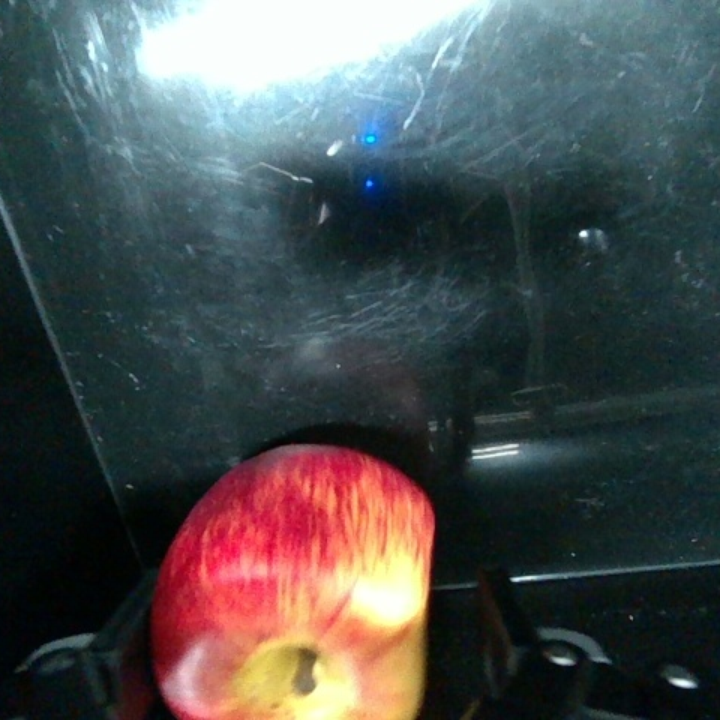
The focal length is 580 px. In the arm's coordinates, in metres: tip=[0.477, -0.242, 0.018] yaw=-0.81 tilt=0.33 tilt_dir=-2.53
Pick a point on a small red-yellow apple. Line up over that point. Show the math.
Small red-yellow apple: pixel (291, 587)
Where the gripper would land: (339, 527)
Offset right in the image ~ -0.003 m
Offset up in the image ~ 0.032 m (as if seen from straight overhead; perspective puts the point's pixel below the landing spot)
Image right, in the arm's axes = (cos(yaw), sin(yaw)) = (cos(-0.81), sin(-0.81)) = (0.689, -0.724)
Image up, in the arm's axes = (-sin(yaw), cos(yaw)) = (0.724, 0.689)
Move = offset right * image right + offset up * image up = -0.003 * (0.689, -0.724) + 0.032 * (0.724, 0.689) = (0.021, 0.024) m
New position = tip + move = (0.477, -0.242) + (0.021, 0.024) = (0.498, -0.218) m
Length of the move = sqrt(0.021**2 + 0.024**2) = 0.032 m
Lined up before moving (within 0.02 m)? 0.032 >= 0.02, so no
